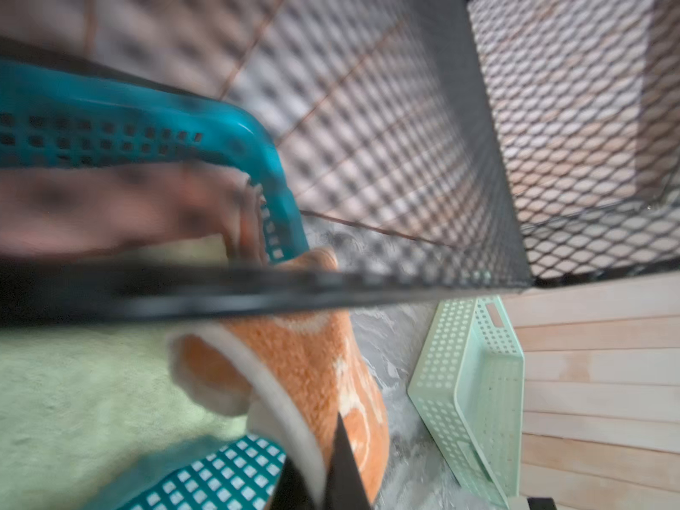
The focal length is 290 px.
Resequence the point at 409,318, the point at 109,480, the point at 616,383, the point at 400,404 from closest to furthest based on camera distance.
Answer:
the point at 109,480
the point at 400,404
the point at 409,318
the point at 616,383

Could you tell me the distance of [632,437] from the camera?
628 mm

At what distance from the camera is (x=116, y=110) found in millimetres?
154

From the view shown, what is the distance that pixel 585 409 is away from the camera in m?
0.676

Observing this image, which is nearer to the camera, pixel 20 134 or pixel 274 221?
pixel 20 134

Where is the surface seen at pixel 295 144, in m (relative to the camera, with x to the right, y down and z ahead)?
(-0.041, -0.092, 0.256)

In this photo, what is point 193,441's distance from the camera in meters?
0.185

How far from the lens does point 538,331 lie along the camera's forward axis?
2.422 ft

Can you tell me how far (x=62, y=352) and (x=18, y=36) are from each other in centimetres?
15.1

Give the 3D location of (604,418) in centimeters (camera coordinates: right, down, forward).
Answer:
(57.1, 33.3, 65.6)

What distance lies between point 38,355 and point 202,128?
15.6 cm

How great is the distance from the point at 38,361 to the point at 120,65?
0.522ft

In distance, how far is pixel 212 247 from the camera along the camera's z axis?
19.9 centimetres

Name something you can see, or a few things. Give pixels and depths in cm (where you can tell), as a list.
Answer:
- pale yellow towel (31,398): 13.5 cm
- orange towel (307,353)

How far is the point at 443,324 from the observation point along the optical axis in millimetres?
550

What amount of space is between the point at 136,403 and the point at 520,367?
751mm

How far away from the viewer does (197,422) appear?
187mm

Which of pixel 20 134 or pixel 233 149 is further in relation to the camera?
pixel 233 149
